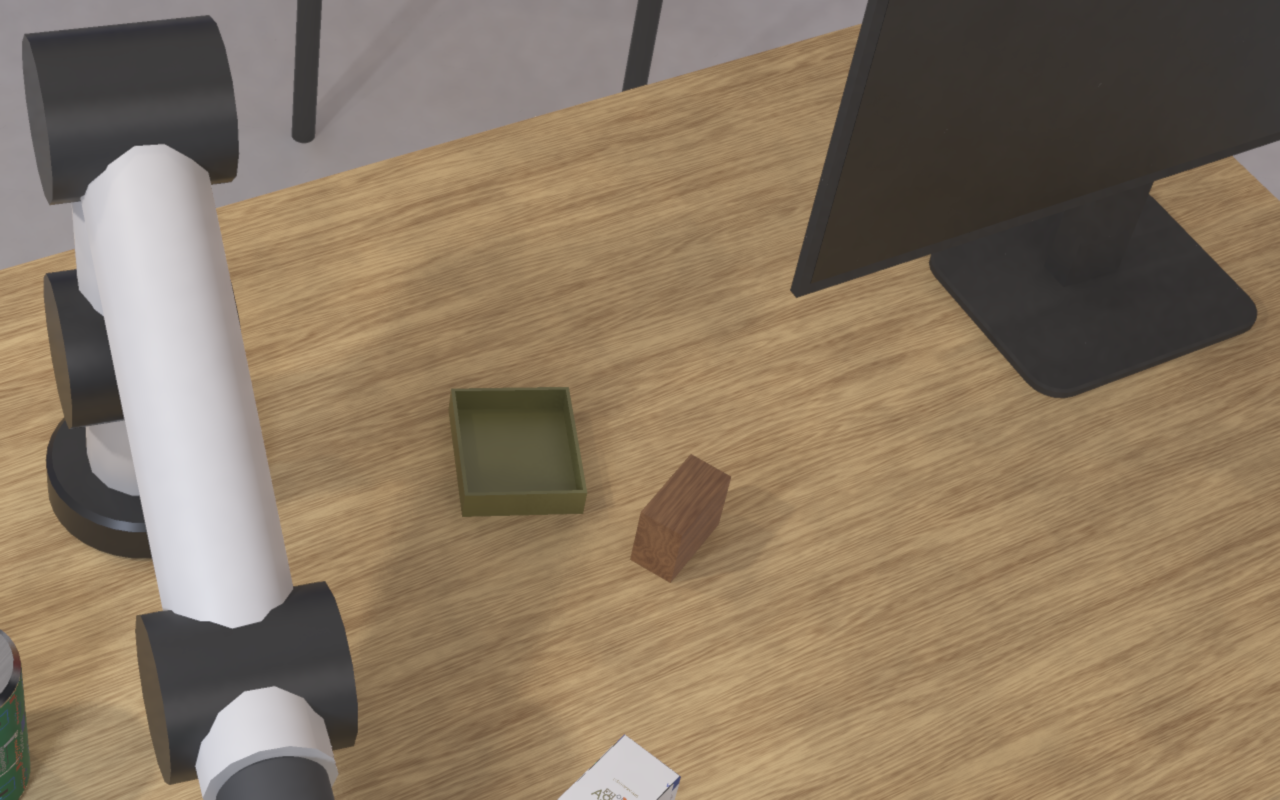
greater camera distance (the monitor located at (1039, 144), point (273, 746)): the monitor located at (1039, 144)
greater camera distance (point (941, 747), point (1181, 293)): point (1181, 293)
greater camera distance (the tray located at (516, 451), point (205, 182)): the tray located at (516, 451)
greater camera distance (the block located at (680, 518), point (942, 277)): point (942, 277)
